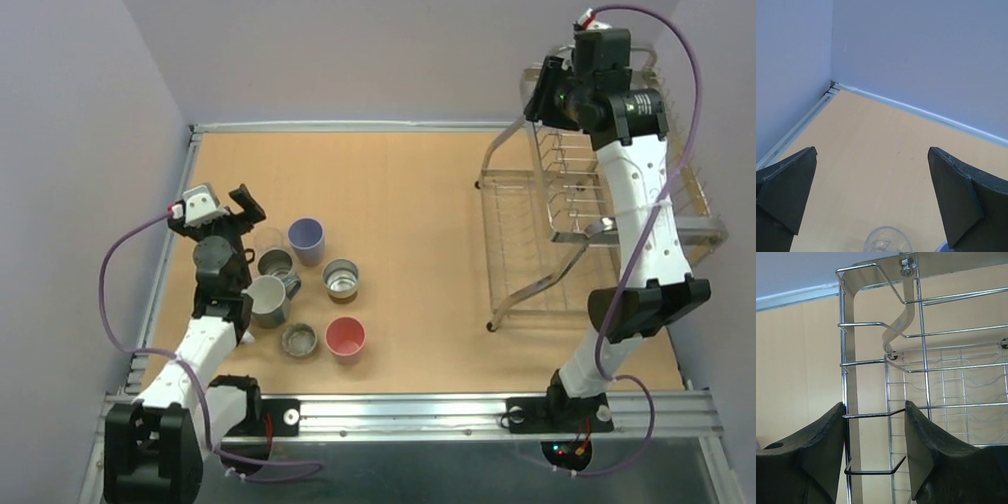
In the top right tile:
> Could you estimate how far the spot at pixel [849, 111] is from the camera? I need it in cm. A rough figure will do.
55 cm
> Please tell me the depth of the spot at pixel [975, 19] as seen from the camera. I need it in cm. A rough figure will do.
44 cm
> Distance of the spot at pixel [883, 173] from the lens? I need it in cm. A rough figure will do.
42 cm
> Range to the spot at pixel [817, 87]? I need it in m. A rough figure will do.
0.58 m
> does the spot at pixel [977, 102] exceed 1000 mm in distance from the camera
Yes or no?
no
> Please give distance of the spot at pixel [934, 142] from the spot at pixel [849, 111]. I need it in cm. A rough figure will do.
24 cm
